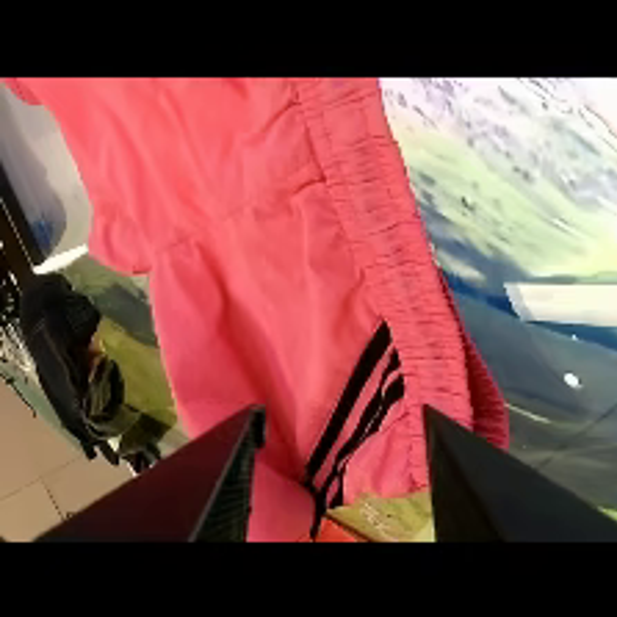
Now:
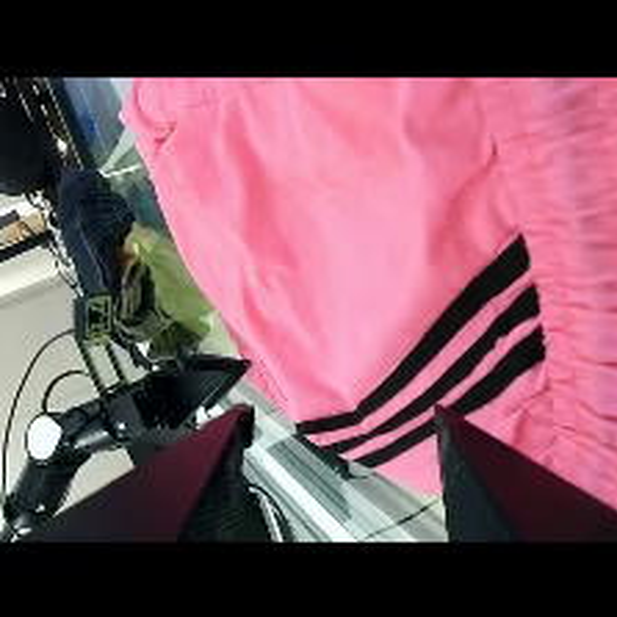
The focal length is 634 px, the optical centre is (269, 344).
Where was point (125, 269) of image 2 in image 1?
[92, 367]
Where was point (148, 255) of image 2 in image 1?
[113, 352]
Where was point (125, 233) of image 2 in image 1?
[92, 332]
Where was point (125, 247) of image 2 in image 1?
[92, 345]
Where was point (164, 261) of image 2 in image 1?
[129, 357]
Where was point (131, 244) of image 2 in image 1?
[97, 342]
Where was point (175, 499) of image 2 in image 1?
on the gripper
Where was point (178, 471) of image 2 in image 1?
on the gripper
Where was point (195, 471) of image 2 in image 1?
on the gripper
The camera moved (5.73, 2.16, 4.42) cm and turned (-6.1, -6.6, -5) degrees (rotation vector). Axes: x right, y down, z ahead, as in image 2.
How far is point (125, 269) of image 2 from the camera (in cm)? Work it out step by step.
In image 1: (92, 367)
Lens distortion: small
Corrected for the turn = (92, 367) rotated by (6.1, 6.6, 5) degrees = (170, 288)
Shift in x = 170 − 125 = 45 px
Pixels from centre = 170 − 269 = -99 px
Depth = (focal length × move right − pixels from centre × move ahead) ÷ shift = (634 × 5.73 − (-99) × 4.42) ÷ 45 = (3632.82 − (-437.58)) ÷ 45 = 4070.4 ÷ 45 = 90.5 cm
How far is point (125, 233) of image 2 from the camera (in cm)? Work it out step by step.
In image 1: (92, 332)
Lens distortion: small
Corrected for the turn = (92, 332) rotated by (6.1, 6.6, 5) degrees = (172, 253)
Shift in x = 172 − 125 = 47 px
Pixels from centre = 172 − 269 = -97 px
Depth = (focal length × move right − pixels from centre × move ahead) ÷ shift = (634 × 5.73 − (-97) × 4.42) ÷ 47 = (3632.82 − (-428.74)) ÷ 47 = 4061.56 ÷ 47 = 86.4 cm
